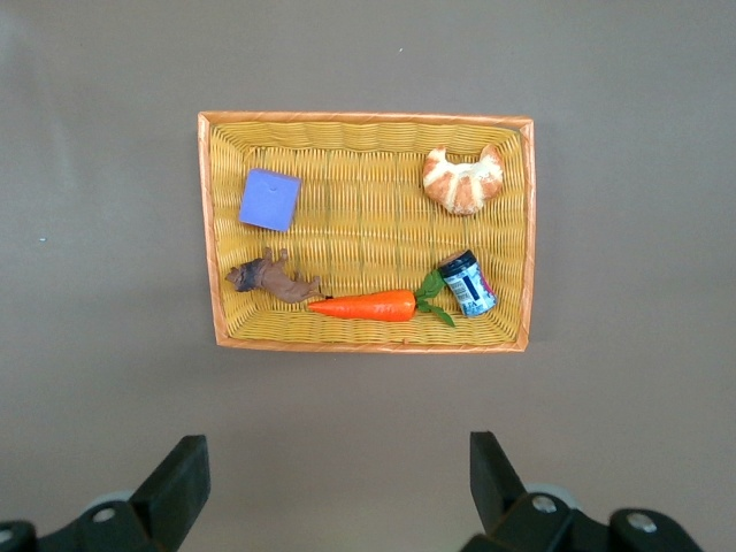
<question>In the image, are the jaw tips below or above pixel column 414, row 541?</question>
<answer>above</answer>
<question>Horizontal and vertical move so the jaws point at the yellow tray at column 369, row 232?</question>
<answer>0.014 m to the right and 0.069 m up</answer>
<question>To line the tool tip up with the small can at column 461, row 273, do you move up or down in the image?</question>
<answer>up</answer>
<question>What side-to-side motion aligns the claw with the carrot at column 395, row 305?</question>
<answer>0.047 m to the right</answer>
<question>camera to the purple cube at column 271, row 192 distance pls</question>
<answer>around 0.525 m</answer>
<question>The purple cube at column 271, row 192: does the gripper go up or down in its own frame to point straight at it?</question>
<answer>up</answer>
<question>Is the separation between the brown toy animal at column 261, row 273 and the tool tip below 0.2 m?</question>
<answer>no</answer>
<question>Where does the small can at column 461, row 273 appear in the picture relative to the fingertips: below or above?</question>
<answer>above</answer>
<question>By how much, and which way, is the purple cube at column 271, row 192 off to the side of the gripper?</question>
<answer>0.102 m to the left</answer>
